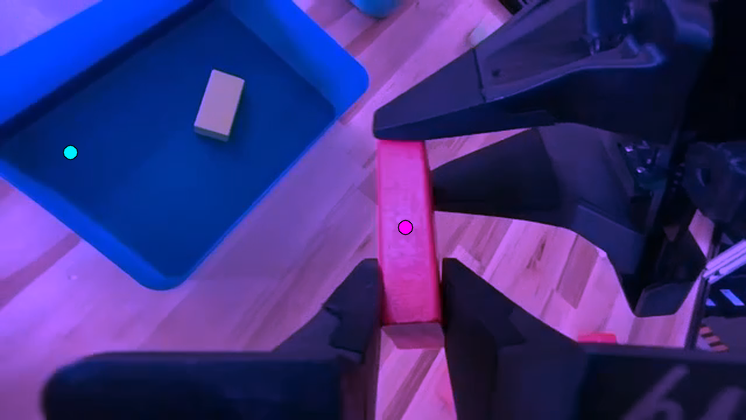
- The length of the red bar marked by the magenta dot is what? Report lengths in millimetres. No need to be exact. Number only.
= 59
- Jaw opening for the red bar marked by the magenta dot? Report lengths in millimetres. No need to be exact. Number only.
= 15
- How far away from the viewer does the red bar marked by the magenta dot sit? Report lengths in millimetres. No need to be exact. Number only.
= 100
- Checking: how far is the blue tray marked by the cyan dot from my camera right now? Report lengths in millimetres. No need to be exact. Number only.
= 302
